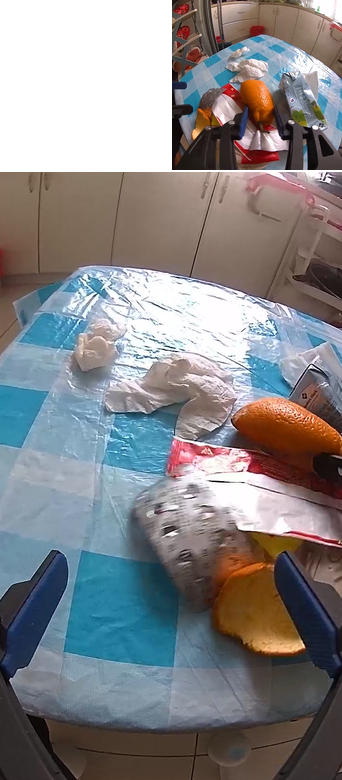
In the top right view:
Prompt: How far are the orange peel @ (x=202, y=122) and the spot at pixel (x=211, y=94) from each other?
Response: approximately 0.060 m

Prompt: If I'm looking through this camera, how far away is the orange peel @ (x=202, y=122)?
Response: approximately 0.110 m

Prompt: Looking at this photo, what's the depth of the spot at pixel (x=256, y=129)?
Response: approximately 0.112 m

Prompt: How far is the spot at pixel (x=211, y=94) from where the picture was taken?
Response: approximately 0.143 m

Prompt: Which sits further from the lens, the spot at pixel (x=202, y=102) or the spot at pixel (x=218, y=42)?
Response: the spot at pixel (x=218, y=42)

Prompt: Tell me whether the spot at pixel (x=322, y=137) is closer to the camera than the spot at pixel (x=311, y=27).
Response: yes

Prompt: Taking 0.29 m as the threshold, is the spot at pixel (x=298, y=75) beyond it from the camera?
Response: no

